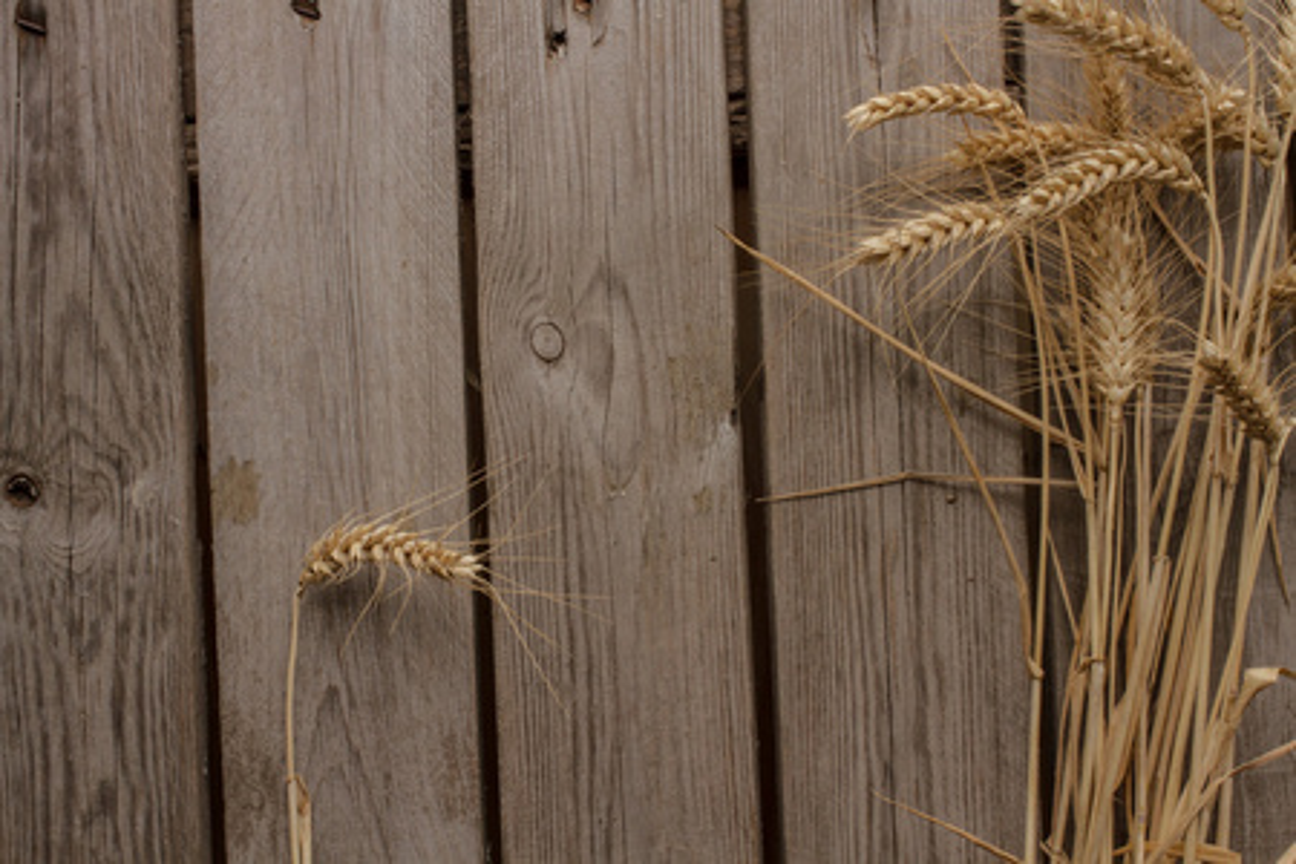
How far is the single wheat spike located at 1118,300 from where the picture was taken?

Looks like 57.4 centimeters.

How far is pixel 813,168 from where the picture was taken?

Looks like 62.0 centimeters.

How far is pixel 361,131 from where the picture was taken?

Looks like 62.8 centimeters.

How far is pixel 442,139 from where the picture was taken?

Looks like 62.7 centimeters.

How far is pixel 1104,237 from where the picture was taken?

Looks like 58.0 centimeters.

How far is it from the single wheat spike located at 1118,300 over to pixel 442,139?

About 28.6 centimeters.

